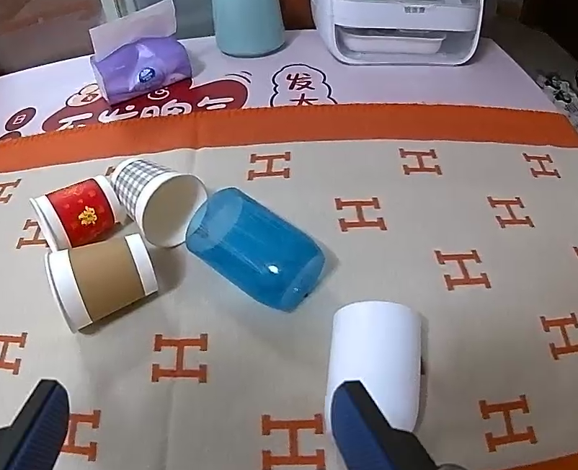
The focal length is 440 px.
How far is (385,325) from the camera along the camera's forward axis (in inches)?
11.40

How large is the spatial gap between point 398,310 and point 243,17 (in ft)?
1.657

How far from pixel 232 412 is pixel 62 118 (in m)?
0.504

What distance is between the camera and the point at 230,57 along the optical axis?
2.172 ft

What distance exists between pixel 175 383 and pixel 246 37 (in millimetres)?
525

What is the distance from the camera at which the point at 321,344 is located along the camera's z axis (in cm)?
34.1

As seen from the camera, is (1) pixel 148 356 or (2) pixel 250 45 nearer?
(1) pixel 148 356

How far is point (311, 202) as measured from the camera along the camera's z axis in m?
0.442

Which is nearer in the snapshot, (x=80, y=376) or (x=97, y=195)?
(x=80, y=376)

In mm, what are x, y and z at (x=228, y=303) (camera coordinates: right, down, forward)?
(-50, 58, 366)

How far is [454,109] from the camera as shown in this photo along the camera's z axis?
0.557 m

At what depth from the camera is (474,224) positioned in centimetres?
42.2

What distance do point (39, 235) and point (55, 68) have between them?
0.452 metres

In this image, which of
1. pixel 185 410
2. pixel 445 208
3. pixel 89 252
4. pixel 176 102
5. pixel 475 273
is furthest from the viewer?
pixel 176 102

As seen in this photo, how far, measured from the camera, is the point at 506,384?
313mm

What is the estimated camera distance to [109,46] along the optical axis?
1.777ft

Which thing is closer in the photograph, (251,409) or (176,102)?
(251,409)

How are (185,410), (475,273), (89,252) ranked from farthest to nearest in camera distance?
(475,273) → (89,252) → (185,410)

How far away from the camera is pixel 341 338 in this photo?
29.7cm

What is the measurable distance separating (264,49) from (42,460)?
0.666 m

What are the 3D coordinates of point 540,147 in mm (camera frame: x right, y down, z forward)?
(338, -118, 508)

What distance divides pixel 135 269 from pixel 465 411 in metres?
0.285

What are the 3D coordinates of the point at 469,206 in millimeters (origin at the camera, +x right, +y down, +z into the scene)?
(191, -32, 438)
